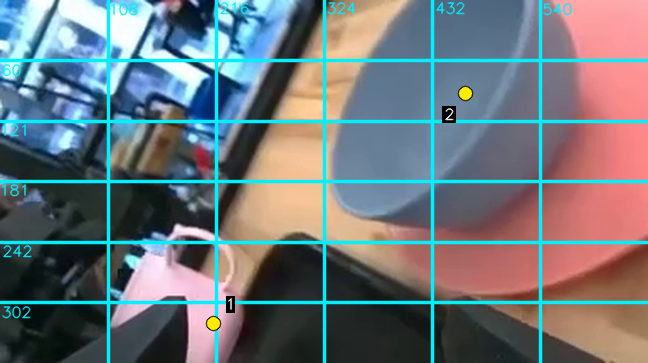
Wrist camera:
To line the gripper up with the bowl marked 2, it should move 4.2 inches to the right and 0.7 inches up.
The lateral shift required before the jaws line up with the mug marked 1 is 2.3 inches to the left.
